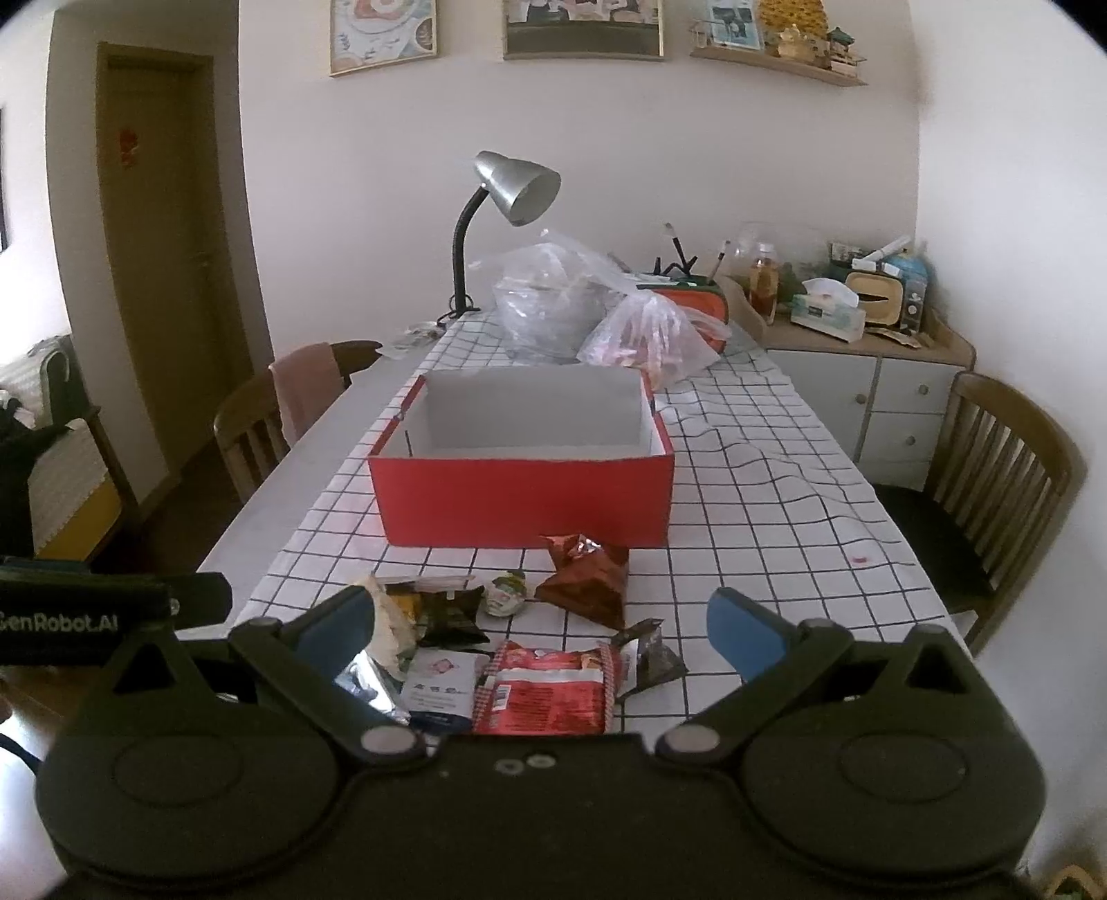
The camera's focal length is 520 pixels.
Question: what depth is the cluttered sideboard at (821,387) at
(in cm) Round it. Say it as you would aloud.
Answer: Ninety-nine centimetres.

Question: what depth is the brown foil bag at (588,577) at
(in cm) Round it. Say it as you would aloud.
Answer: Forty-one centimetres.

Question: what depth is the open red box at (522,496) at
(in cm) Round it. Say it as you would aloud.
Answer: Forty-six centimetres.

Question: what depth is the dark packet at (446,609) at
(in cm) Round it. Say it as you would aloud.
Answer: Forty centimetres.

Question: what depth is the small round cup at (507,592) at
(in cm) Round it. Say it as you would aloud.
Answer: Forty-four centimetres.

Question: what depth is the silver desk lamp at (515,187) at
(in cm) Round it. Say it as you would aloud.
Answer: Eighty-six centimetres.

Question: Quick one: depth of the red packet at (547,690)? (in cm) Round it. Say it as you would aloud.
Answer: Thirty-three centimetres.

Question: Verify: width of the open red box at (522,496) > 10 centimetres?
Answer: Yes.

